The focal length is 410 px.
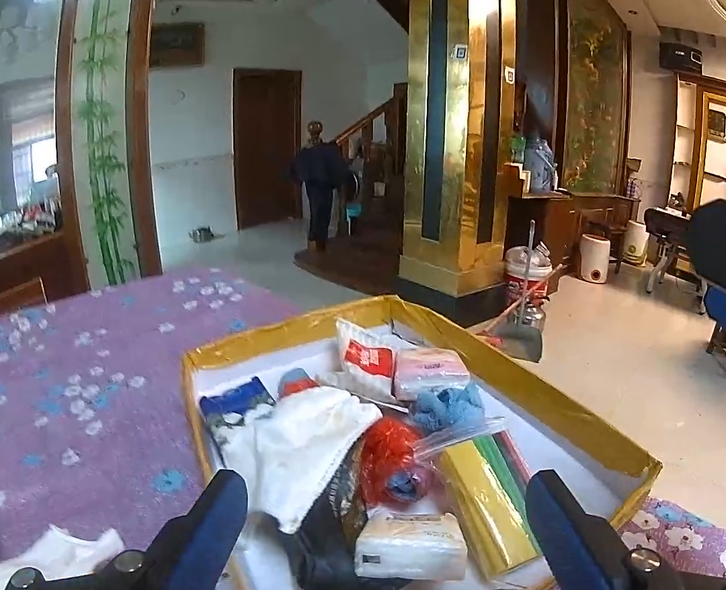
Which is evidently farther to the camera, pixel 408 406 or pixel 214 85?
pixel 214 85

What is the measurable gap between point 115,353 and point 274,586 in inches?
15.39

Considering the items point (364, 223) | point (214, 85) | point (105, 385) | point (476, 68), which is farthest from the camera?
point (214, 85)

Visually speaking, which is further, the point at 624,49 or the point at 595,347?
the point at 624,49

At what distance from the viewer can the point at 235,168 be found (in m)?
4.80

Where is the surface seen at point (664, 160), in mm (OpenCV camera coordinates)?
(3531, -1800, 3819)

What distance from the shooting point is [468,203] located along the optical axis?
2.10m

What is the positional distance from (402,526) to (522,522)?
0.234ft

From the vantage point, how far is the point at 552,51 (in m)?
2.46

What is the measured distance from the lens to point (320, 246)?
3551 mm

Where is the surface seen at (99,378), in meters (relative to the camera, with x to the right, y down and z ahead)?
(-0.302, 0.082, 0.395)

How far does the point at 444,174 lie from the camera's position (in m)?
2.11

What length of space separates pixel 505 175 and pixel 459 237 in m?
0.51

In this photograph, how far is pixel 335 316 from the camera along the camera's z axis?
0.42 m

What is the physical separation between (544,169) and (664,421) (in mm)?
1711

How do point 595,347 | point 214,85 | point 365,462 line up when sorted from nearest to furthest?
point 365,462, point 595,347, point 214,85

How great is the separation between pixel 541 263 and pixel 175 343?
7.550 ft

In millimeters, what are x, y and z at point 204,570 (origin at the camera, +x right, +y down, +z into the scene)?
(-37, 60, 72)

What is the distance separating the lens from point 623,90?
3.62 m

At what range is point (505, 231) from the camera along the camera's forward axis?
2376mm

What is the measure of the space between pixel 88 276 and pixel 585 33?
13.521ft

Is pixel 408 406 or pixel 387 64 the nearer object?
pixel 408 406

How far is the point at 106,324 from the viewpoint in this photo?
541 mm
